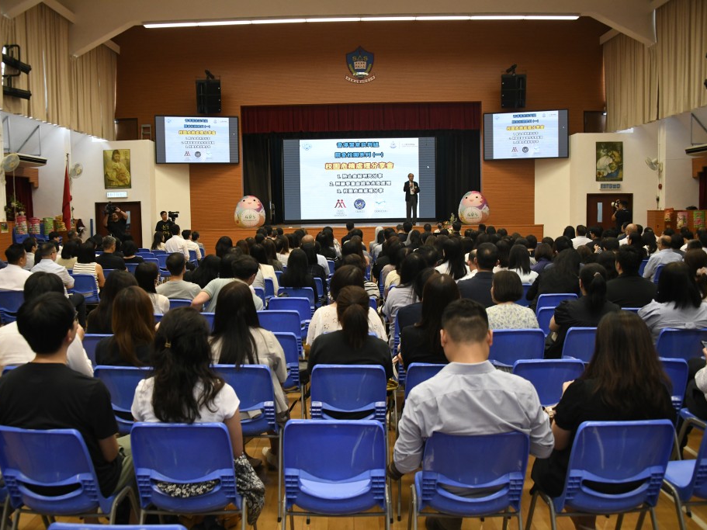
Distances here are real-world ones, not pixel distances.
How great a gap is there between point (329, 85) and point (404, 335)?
14148 mm

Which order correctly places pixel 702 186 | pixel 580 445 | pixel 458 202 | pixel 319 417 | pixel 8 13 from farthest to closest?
pixel 458 202 > pixel 702 186 > pixel 8 13 > pixel 319 417 > pixel 580 445

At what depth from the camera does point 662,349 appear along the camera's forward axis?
171 inches

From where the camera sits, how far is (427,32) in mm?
17287

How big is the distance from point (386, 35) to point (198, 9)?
4.96 m

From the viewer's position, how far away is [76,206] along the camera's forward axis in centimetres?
1677

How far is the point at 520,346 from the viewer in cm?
430

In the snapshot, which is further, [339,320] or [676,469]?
[339,320]

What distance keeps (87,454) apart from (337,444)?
944mm

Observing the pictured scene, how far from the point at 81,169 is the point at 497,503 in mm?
15161

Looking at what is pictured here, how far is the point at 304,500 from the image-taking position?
268 cm

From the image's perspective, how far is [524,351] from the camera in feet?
14.2

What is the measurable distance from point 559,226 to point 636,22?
4.95 meters

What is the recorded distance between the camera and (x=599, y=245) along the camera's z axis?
8.99 m

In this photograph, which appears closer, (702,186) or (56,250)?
(56,250)

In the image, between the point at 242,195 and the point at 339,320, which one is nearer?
the point at 339,320

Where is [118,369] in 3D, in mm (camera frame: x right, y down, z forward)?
(-1168, 520, 3401)

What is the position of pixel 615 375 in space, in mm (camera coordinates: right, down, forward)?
(998, 422, 2655)

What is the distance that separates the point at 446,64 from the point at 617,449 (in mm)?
15809

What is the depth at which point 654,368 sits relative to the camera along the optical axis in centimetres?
268

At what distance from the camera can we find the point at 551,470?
109 inches

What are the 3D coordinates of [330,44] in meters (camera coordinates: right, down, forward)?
(-0.57, -5.52, 17.27)

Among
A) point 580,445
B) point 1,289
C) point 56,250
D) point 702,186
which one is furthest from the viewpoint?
point 702,186
